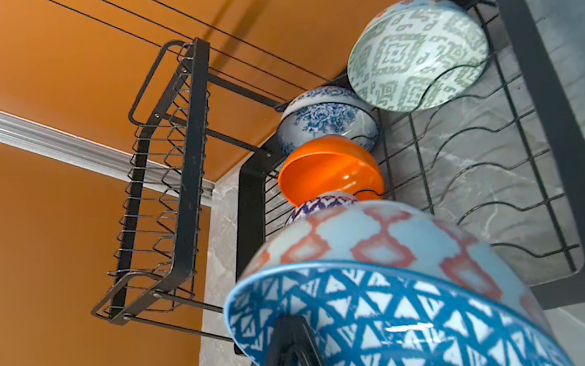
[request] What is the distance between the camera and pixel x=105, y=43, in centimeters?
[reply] ~62.3 cm
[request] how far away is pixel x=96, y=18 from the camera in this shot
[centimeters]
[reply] ~58.1 cm
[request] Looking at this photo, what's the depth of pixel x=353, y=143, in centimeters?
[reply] ~49.5 cm
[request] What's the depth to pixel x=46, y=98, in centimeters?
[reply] ~71.8 cm
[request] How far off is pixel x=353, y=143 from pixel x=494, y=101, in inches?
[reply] ~4.9 in
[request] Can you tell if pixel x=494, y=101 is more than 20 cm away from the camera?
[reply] Yes
